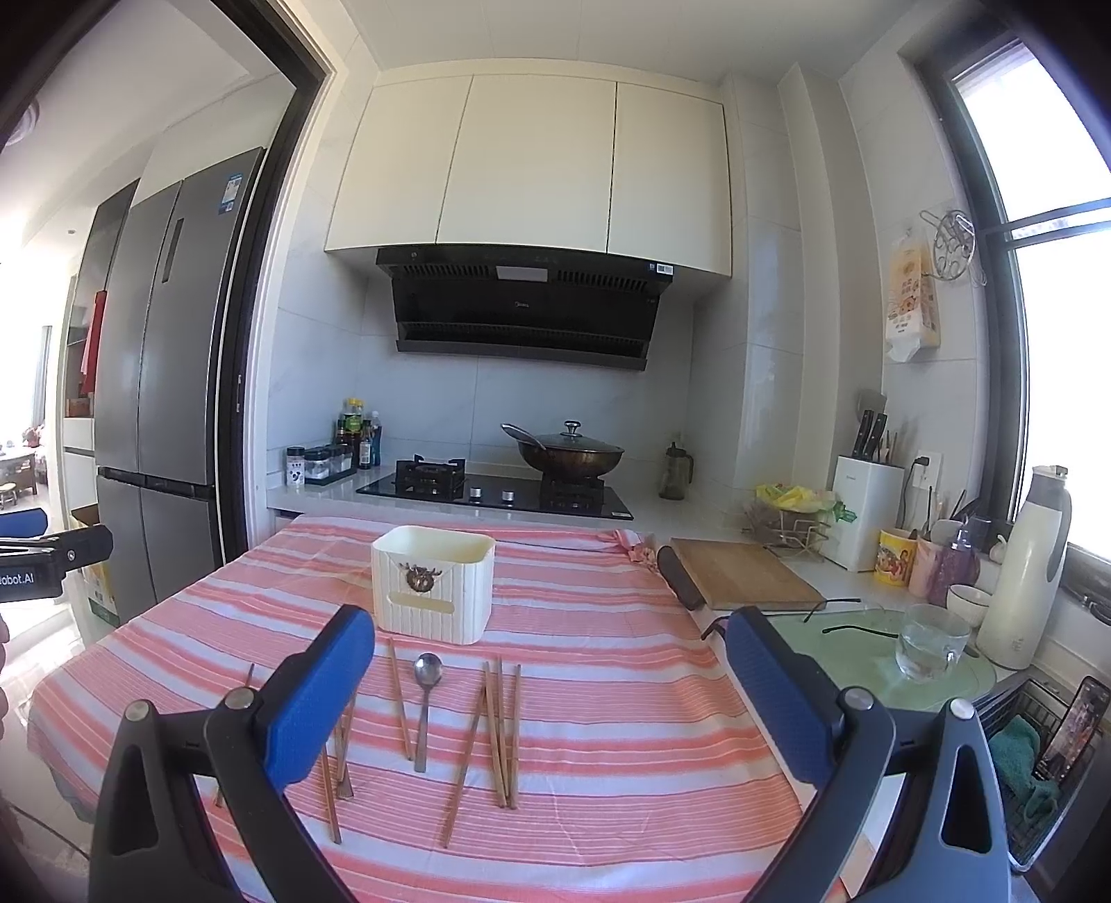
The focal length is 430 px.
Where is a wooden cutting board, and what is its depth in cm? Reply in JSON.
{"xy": [734, 575], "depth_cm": 68.0}
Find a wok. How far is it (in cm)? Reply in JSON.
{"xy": [573, 456], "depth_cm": 115.4}
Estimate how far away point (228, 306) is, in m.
0.830
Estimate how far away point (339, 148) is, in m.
0.947
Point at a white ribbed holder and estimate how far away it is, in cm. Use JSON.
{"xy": [434, 578], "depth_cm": 53.4}
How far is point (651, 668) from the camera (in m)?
0.524
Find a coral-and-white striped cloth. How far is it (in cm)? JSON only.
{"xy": [653, 791], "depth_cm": 31.2}
